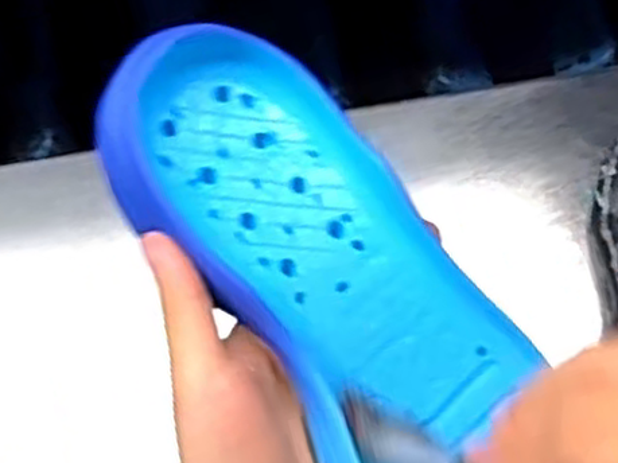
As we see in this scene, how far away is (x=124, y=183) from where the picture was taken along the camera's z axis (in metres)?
0.32

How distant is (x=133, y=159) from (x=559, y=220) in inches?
13.51

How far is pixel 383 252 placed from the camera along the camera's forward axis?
1.114 feet

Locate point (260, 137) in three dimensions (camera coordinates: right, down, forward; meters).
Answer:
(-0.017, -0.033, 0.343)

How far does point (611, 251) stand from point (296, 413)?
0.27 meters

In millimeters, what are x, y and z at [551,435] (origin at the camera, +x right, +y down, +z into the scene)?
(67, 56, 248)

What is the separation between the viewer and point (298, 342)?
1.023ft

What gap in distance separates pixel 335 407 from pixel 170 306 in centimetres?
6.4

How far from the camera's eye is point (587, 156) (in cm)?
57.4

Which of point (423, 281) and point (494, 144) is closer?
point (423, 281)

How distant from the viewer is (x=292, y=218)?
337mm

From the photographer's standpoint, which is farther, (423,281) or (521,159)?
(521,159)

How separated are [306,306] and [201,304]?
39 millimetres

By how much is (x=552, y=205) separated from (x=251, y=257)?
30.8 cm

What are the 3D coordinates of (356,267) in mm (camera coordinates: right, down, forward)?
(17, 13, 338)

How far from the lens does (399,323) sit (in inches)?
13.36

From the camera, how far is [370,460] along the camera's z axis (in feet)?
1.02

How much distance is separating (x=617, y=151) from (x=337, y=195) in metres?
0.27

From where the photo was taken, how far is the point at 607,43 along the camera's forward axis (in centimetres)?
63.6

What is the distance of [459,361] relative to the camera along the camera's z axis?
1.129ft
